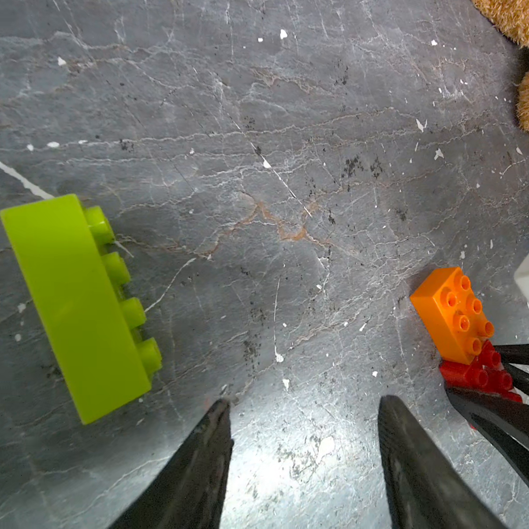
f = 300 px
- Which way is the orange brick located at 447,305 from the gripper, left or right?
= right
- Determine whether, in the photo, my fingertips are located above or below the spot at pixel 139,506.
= above
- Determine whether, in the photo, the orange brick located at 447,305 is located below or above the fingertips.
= above
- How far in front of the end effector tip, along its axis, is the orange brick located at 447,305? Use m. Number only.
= 0.082
